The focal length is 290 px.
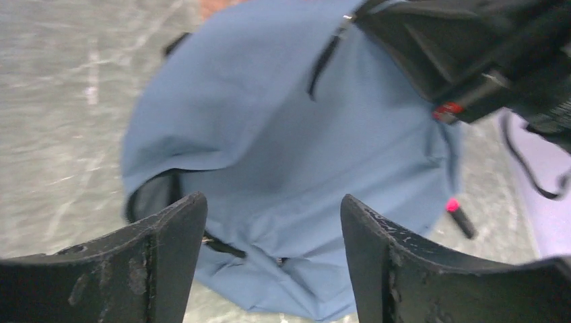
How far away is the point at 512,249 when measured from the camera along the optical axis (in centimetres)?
61.1

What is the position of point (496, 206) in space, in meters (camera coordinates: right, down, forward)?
(0.462, 0.094, 0.627)

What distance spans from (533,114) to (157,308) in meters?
0.21

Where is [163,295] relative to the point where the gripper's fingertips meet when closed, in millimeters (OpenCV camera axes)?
(-35, 28, -51)

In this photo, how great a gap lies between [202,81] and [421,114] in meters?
0.19

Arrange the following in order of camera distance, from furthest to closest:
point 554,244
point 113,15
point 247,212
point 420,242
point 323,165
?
point 554,244, point 113,15, point 247,212, point 323,165, point 420,242

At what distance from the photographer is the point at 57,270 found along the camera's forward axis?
0.05m

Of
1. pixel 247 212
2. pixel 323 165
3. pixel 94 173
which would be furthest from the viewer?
pixel 94 173

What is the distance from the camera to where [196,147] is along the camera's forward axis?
0.762 feet

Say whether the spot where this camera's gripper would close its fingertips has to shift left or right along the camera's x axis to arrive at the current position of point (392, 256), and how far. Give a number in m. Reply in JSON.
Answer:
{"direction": "right", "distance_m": 0.035}

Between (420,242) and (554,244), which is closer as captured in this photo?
(420,242)

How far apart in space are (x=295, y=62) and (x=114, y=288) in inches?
6.30

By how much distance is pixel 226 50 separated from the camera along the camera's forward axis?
0.687 ft

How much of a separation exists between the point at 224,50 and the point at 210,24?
0.03 metres

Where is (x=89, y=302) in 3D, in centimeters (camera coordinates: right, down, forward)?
(-4.1, 3.0, 6.1)

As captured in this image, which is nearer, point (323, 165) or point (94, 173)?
point (323, 165)

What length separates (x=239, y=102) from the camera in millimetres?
215

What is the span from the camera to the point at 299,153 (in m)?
0.26

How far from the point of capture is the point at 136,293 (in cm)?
8.0

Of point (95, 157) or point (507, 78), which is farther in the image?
point (95, 157)

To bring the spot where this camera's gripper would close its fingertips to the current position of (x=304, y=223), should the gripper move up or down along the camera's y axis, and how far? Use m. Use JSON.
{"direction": "down", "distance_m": 0.045}

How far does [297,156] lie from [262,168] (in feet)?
0.12

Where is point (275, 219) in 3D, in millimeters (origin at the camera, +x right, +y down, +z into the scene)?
(-10, 60, 310)

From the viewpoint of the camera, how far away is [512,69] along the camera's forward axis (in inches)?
5.96

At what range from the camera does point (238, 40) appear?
20.4 cm

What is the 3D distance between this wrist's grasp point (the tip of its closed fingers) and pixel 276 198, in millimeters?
150

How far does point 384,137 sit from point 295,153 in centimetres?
8.3
